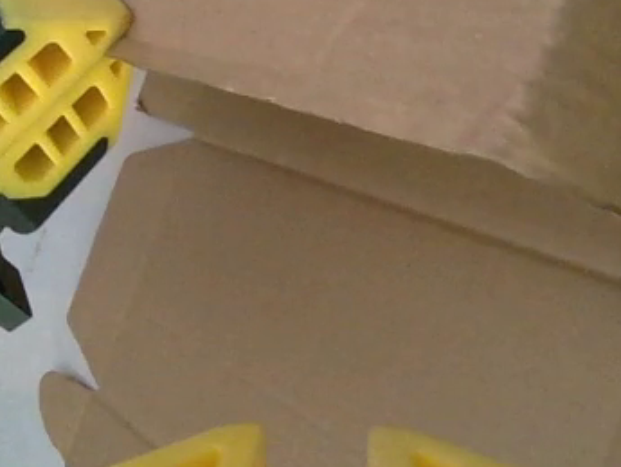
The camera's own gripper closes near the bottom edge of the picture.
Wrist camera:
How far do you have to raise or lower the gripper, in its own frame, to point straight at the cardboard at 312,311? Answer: 12.3 centimetres down
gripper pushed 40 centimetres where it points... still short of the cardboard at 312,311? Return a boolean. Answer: False
